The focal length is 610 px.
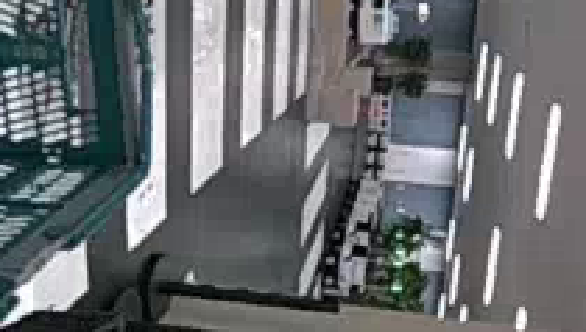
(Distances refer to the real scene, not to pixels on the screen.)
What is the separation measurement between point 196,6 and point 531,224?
501.7 centimetres

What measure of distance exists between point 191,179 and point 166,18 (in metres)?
0.94

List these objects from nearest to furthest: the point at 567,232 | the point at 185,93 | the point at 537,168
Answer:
the point at 185,93 → the point at 567,232 → the point at 537,168

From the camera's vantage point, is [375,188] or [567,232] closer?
[567,232]

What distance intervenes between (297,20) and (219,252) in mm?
2529

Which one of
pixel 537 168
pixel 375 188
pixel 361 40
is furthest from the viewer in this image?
pixel 375 188

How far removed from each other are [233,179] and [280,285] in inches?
94.20

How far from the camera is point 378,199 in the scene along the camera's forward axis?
41.644 ft

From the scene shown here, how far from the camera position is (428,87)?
14556 mm

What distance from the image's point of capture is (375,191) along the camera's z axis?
12907 millimetres

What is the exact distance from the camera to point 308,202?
7.59m

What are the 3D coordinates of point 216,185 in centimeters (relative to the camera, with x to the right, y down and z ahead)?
(-45.7, 11.6, 376.2)

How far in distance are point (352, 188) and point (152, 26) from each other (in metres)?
10.54

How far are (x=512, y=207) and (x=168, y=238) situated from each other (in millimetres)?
5964

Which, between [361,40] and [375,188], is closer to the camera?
[361,40]

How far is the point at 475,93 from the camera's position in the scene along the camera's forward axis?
12.90 metres

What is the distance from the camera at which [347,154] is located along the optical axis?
11843 mm

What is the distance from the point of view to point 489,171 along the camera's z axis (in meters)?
9.84

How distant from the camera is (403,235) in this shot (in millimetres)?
10786

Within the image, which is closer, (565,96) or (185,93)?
(185,93)

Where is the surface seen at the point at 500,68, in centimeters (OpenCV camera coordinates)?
(351.4, -165.0, 988.5)

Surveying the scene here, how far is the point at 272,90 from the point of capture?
4.98 m

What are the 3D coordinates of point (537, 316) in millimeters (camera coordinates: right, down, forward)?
(2525, 1559, 6106)
